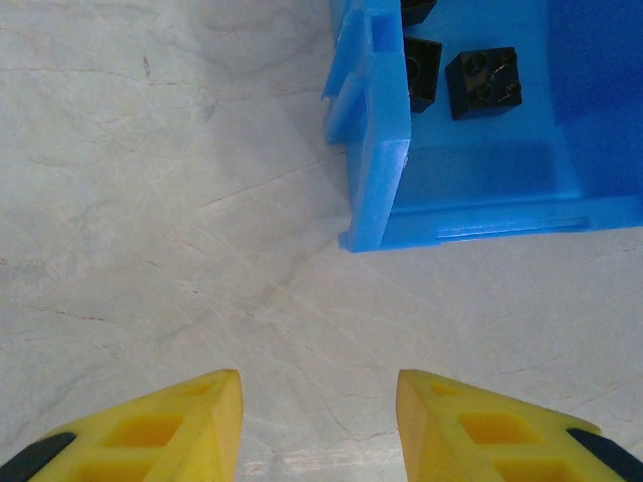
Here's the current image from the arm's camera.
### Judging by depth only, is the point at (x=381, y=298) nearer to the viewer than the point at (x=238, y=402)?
no

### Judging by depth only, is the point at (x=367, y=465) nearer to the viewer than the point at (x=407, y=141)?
no

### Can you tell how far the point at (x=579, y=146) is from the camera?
The distance between the lens and the point at (x=579, y=146) is 222 millimeters.

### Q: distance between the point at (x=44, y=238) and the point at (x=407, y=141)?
Between the point at (x=44, y=238) and the point at (x=407, y=141), the distance is 198 millimeters.

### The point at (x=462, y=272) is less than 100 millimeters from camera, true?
no

